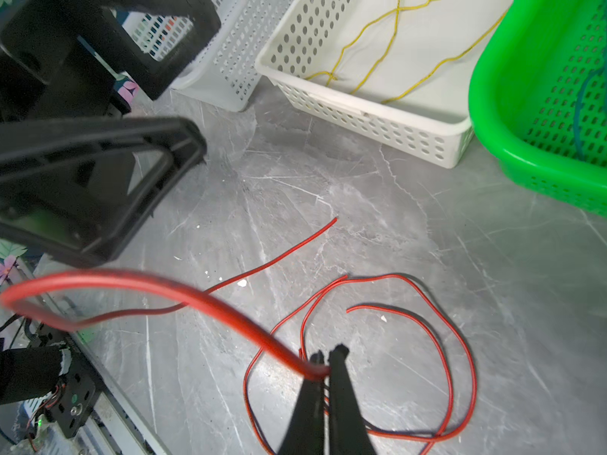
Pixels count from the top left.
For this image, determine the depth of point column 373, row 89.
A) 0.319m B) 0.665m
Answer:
A) 0.319m
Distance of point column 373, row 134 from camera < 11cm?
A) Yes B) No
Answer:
B) No
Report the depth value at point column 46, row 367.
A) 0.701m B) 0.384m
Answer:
B) 0.384m
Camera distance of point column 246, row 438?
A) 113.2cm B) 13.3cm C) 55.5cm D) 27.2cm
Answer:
D) 27.2cm
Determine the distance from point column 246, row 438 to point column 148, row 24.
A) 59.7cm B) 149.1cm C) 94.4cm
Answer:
A) 59.7cm
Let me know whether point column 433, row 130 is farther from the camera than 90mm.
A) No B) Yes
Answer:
B) Yes
